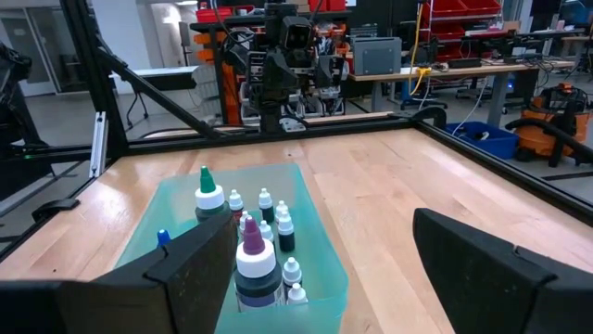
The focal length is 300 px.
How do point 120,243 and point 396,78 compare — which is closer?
point 120,243

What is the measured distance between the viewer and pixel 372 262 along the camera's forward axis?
327 millimetres

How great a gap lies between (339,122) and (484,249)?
733mm

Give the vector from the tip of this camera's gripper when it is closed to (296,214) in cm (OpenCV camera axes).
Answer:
(-1.4, 4.9, 32.0)

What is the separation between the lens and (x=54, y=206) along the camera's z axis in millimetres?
478

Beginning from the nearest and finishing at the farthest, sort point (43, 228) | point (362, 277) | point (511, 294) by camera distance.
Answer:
point (511, 294) < point (362, 277) < point (43, 228)

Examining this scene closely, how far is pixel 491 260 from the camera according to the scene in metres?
0.07

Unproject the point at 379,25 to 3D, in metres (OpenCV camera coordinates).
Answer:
(1.000, -1.758, 3.682)

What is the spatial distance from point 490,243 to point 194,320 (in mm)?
76

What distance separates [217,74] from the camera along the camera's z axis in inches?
102.58

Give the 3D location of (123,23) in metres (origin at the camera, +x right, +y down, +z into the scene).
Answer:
(-2.762, -2.268, 4.667)

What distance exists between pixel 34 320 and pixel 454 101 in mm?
4577

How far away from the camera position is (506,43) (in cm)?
333.7

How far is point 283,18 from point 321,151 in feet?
0.90

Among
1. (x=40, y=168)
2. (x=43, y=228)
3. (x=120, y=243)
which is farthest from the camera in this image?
(x=40, y=168)

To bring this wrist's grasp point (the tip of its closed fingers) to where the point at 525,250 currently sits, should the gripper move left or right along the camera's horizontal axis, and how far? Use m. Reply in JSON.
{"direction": "right", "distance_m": 0.045}

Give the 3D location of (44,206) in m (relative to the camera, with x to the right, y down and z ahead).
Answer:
(-0.414, 0.063, 0.482)

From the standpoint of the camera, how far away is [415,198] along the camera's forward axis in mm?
449

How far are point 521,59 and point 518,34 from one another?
113.2cm

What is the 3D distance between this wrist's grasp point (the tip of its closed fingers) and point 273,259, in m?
0.12

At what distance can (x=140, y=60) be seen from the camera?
4855mm

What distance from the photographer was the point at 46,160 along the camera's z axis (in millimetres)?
681

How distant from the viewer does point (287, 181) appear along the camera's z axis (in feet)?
1.46

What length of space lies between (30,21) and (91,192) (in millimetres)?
5821

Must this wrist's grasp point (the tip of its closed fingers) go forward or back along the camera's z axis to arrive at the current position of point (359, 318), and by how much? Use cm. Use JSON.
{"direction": "forward", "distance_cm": 14.9}

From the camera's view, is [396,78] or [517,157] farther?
[517,157]

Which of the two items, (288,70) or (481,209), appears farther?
(288,70)
